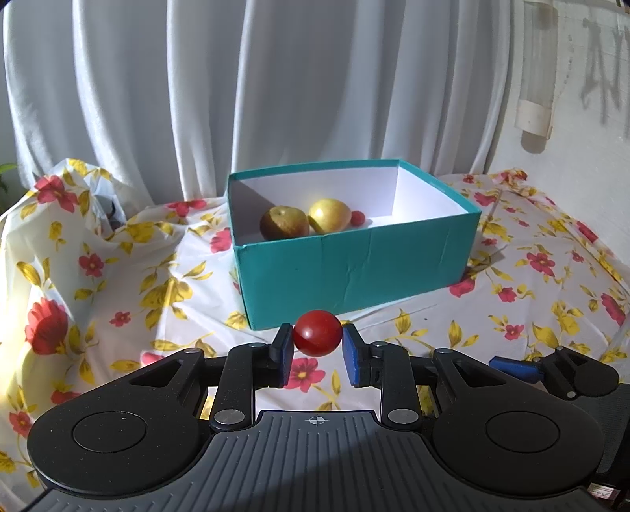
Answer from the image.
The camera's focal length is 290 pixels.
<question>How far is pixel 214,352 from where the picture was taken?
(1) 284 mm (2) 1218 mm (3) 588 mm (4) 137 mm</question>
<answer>1</answer>
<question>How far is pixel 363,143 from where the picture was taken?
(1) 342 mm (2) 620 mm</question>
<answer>2</answer>
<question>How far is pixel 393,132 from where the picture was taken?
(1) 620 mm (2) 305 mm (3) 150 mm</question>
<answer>1</answer>
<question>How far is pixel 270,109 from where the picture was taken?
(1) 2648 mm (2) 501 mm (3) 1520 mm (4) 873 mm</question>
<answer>2</answer>
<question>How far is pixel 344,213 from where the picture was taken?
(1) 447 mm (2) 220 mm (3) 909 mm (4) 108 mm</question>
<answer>1</answer>
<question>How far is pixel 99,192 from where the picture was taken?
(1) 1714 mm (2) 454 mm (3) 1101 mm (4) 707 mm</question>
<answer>2</answer>
